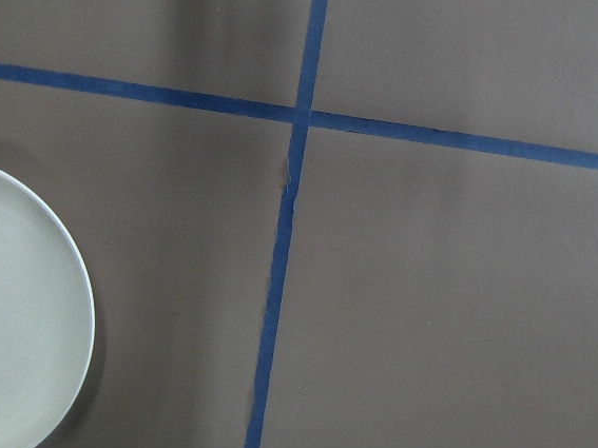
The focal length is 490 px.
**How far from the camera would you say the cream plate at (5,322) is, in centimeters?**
approx. 31.4 cm

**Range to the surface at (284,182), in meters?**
approx. 0.316 m

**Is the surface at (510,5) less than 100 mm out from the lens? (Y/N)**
N

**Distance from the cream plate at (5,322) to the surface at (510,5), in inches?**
approx. 15.1 in

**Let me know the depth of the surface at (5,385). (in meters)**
approx. 0.315 m

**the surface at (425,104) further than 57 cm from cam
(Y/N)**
N

